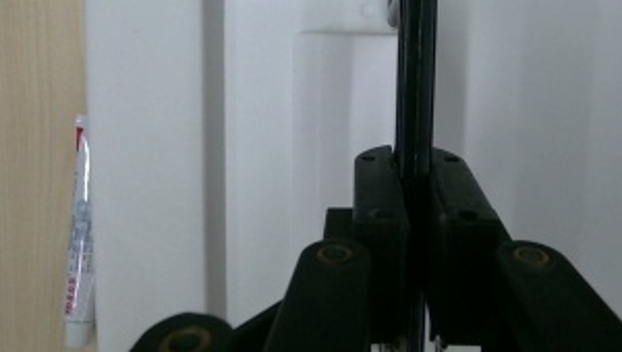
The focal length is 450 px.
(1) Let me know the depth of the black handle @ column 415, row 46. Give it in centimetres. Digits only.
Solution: 8.4
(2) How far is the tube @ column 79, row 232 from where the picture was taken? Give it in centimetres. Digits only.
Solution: 27.9
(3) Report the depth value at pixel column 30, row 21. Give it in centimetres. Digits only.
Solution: 27.0
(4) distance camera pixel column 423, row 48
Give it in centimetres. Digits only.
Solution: 8.3
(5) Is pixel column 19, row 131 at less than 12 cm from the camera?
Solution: No.
